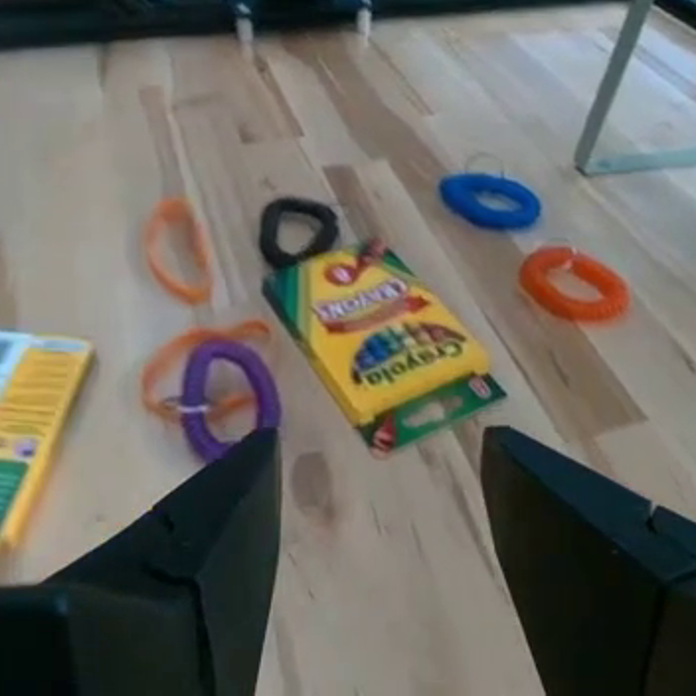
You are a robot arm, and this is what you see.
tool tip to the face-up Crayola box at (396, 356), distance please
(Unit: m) 0.182m
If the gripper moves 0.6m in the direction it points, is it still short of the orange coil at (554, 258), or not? no
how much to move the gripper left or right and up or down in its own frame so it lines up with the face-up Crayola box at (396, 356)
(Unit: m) 0.017m to the right / 0.056m down
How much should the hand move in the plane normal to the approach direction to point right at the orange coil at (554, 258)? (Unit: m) 0.108m to the right / 0.027m down
